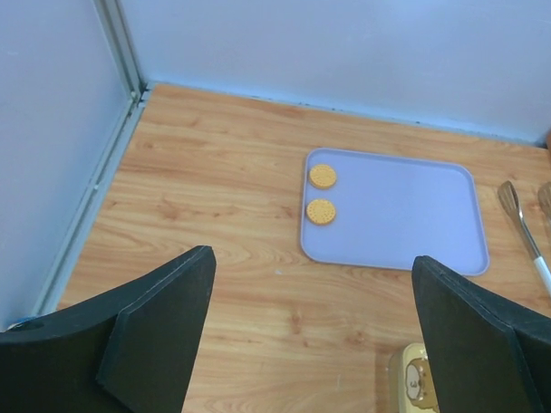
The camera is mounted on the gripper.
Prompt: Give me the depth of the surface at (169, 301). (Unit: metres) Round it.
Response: 0.11 m

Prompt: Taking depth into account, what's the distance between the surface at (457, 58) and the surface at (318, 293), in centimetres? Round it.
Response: 47 cm

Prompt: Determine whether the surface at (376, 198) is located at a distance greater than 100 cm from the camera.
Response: no

